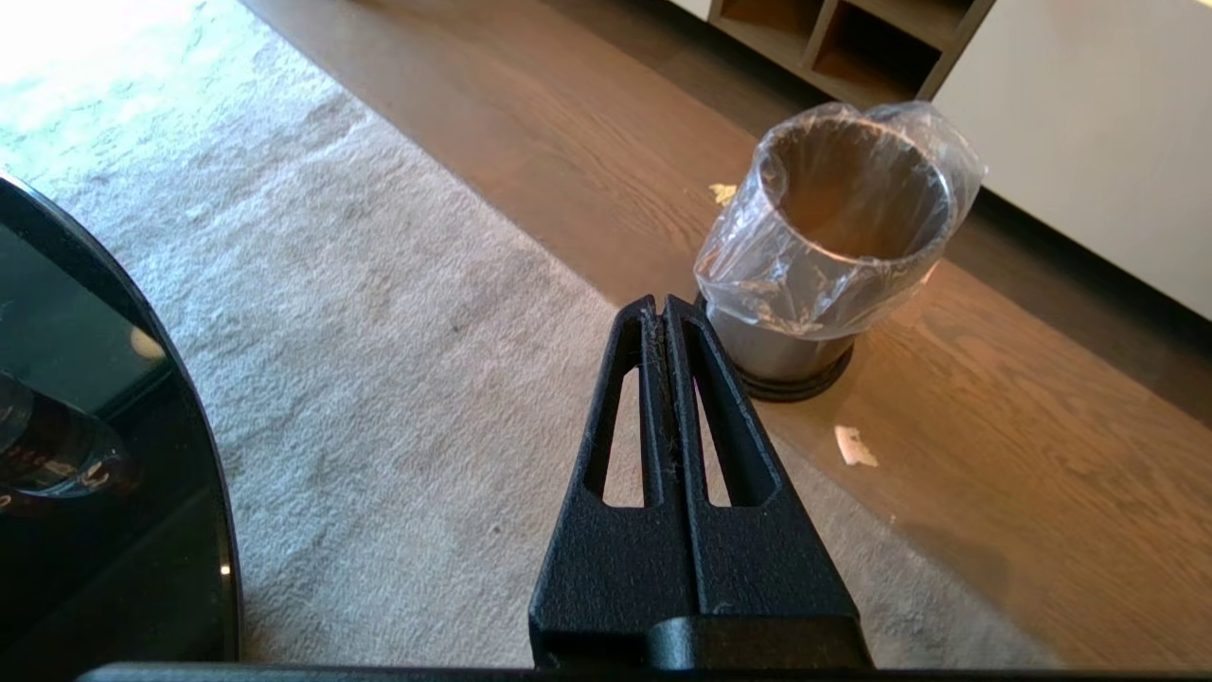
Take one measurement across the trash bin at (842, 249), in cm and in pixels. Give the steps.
Physical size ≈ 19.4 cm
Edges: (751, 167), (900, 302)
Size in pixels = √((900 − 751)² + (302 − 167)²) = 201 px
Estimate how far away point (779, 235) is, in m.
0.58
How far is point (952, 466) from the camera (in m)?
0.81
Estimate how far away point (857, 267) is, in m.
0.57
